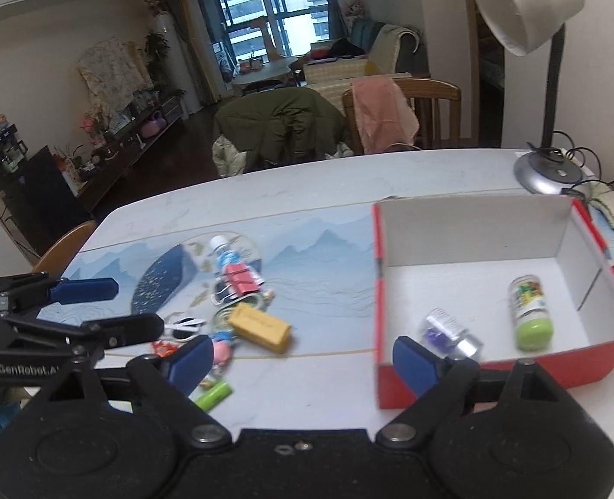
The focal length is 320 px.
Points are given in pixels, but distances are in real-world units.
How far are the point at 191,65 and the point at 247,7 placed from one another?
1227mm

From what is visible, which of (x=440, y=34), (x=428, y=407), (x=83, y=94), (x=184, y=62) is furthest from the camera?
(x=184, y=62)

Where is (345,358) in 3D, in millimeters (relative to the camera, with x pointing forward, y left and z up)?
(348, -43, -123)

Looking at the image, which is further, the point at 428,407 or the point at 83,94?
the point at 83,94

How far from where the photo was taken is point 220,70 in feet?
14.33

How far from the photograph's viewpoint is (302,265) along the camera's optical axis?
0.48 m

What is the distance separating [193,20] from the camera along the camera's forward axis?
145.38 inches

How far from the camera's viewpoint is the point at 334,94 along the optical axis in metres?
1.76

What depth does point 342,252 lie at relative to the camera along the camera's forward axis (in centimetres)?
47.7

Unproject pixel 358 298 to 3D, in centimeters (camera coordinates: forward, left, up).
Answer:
(40.8, -6.6, -6.3)

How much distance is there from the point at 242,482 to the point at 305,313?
0.37 m

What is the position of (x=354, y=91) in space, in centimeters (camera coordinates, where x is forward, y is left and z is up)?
(105.2, -17.1, 56.8)

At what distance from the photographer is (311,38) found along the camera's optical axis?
4.02 m

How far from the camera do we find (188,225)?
62.9 cm

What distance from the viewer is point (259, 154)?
1366mm

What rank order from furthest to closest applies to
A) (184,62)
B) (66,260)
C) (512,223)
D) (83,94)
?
(184,62), (83,94), (66,260), (512,223)

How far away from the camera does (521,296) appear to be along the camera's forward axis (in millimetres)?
305

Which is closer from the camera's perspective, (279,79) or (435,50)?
(435,50)

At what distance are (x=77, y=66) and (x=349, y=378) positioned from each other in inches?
150.90

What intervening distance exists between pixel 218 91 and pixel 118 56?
70.46 inches

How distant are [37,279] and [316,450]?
228 mm

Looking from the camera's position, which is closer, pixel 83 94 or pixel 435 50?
pixel 435 50

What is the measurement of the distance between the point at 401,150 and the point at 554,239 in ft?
2.91
